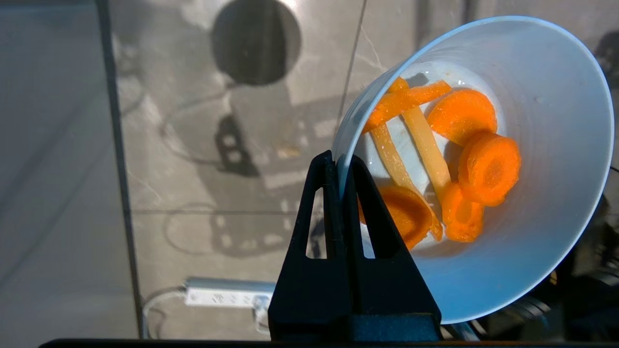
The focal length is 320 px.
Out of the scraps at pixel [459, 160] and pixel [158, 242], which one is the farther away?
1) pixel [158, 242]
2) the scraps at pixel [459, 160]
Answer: 1
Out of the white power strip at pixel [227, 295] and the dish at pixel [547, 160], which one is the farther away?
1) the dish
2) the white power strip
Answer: 2
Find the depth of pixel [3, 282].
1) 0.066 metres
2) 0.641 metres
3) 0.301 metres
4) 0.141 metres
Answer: 3
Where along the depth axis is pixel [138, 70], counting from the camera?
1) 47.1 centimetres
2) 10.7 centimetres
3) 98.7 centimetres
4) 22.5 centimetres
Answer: 1
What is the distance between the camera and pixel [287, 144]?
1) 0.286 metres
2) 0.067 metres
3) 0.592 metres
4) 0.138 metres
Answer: 3
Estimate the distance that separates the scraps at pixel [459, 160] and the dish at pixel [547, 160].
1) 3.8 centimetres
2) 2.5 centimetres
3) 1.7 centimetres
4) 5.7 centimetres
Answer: 1
